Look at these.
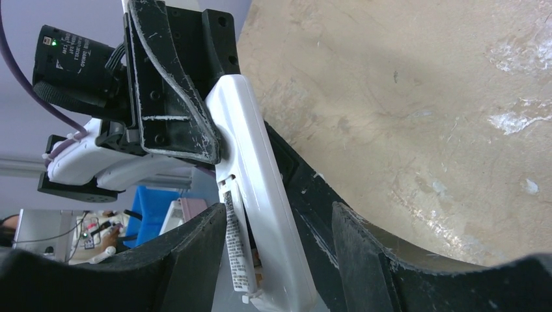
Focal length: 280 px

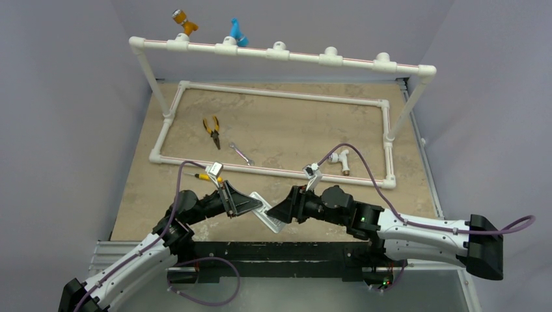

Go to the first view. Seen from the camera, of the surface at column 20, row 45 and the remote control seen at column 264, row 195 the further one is the surface at column 20, row 45.
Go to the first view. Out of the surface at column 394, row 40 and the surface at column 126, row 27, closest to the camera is the surface at column 126, row 27.
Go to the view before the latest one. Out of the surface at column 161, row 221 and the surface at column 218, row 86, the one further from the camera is the surface at column 161, row 221.
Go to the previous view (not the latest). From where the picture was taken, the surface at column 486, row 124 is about 214mm away.
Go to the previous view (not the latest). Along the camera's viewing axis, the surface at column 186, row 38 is 205mm out.
